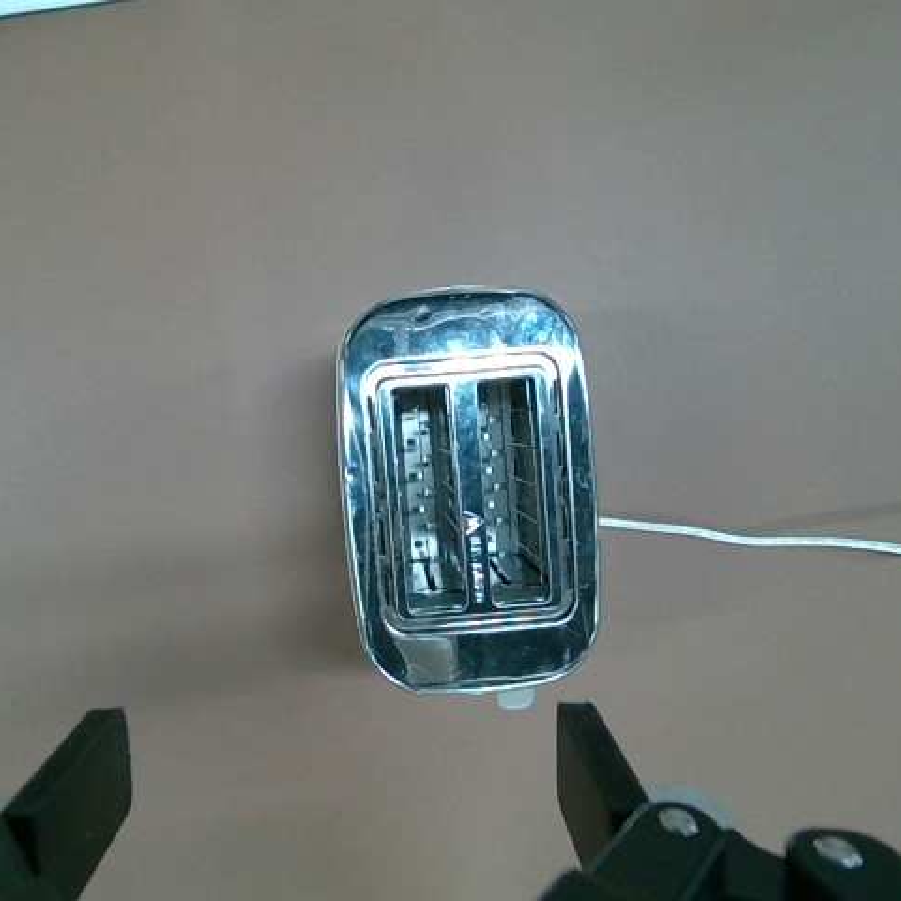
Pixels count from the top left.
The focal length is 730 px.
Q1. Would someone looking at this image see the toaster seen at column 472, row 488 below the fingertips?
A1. nope

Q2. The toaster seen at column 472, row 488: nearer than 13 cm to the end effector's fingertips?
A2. nope

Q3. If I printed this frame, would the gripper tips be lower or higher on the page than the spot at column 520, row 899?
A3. higher

